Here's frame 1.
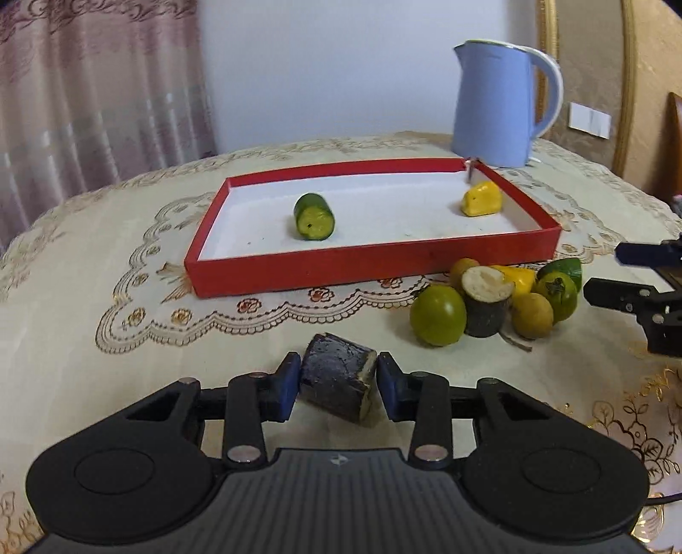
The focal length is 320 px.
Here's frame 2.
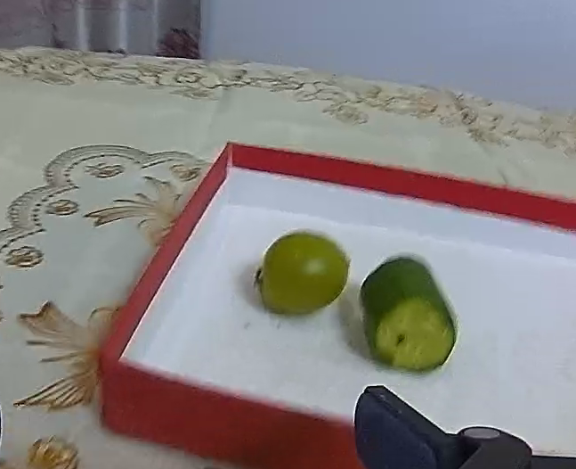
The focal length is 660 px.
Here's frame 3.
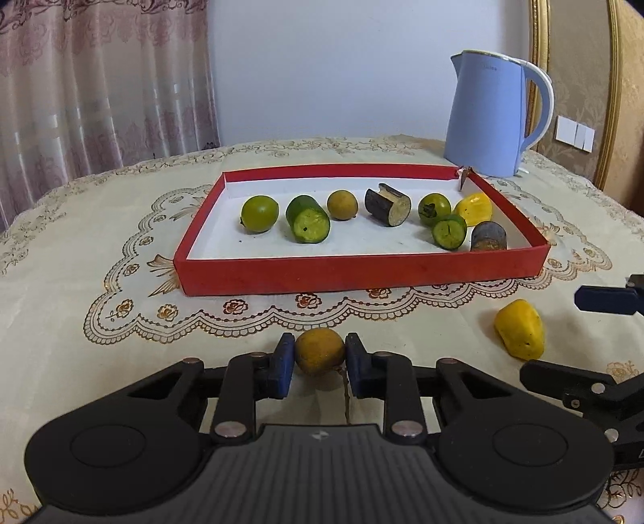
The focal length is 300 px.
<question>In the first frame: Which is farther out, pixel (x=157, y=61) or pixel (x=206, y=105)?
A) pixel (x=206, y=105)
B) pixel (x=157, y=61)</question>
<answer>A</answer>
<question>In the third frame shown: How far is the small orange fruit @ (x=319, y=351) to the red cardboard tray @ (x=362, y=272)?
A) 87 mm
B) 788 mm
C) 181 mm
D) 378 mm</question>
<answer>A</answer>
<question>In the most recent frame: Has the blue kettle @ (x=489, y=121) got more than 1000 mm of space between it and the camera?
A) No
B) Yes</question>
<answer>A</answer>
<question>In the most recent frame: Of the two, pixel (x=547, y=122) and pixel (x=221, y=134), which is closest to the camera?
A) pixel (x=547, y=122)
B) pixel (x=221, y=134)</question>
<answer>A</answer>
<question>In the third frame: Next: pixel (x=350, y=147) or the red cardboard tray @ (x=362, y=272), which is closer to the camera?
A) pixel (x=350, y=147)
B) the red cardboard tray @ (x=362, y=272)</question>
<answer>B</answer>
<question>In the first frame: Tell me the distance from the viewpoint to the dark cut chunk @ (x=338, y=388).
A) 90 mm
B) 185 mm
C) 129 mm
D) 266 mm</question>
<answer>C</answer>
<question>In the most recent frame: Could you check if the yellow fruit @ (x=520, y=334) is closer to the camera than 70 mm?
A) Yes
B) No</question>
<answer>B</answer>
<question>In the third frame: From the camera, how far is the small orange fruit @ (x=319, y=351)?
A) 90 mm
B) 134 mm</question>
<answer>B</answer>
